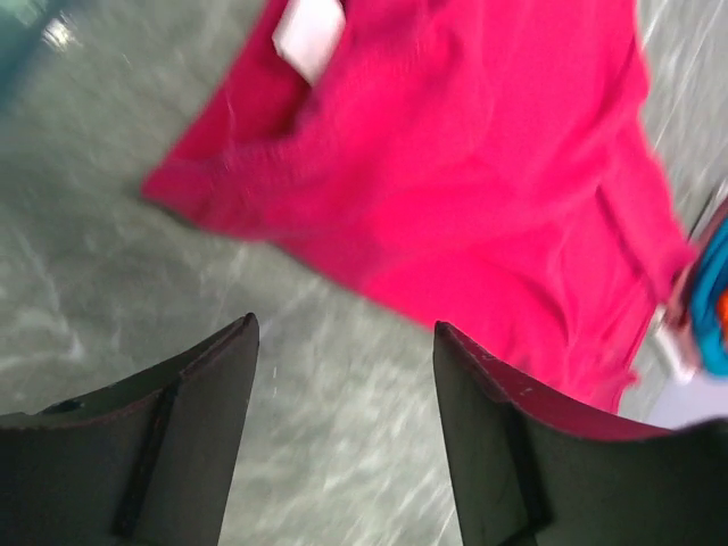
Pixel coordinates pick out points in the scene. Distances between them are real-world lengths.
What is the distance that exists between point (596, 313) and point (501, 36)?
1.008 ft

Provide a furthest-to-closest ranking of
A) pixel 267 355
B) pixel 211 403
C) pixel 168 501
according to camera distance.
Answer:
1. pixel 267 355
2. pixel 211 403
3. pixel 168 501

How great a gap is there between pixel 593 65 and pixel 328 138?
21.1 cm

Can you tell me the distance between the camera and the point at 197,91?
0.475ft

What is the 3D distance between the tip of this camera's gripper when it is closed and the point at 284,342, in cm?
6.0

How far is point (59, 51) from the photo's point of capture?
0.393ft

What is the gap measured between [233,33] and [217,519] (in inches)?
5.79

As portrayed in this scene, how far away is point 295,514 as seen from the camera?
9.54 inches

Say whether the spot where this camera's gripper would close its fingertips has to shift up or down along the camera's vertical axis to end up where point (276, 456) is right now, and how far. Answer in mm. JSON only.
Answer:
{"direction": "down", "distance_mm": 72}

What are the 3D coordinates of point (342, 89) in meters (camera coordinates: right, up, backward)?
(-0.006, 0.060, -0.141)

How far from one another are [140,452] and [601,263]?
0.41m

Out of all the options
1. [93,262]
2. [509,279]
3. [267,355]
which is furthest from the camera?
[509,279]

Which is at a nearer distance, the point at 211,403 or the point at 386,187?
the point at 211,403

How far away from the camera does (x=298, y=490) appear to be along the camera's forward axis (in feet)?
0.78

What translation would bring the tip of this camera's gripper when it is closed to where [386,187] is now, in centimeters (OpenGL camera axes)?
(1.4, 4.9, -1.0)

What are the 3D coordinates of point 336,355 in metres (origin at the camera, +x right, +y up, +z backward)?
(-0.013, -0.040, -0.224)

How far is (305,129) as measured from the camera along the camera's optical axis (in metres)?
0.13

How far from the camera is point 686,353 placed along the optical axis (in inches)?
24.60

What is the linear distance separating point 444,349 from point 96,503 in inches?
3.88

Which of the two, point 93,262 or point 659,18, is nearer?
point 93,262

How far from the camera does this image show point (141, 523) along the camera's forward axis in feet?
0.25

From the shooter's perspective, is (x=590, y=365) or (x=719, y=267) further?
(x=719, y=267)

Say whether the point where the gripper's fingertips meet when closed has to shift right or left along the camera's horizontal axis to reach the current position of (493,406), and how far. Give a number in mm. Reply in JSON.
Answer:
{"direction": "right", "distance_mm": 31}

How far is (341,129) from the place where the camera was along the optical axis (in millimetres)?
140

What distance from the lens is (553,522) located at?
0.06 m

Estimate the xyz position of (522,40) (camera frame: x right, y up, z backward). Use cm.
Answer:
(8.2, 12.1, -22.6)

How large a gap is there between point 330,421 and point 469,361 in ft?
0.49
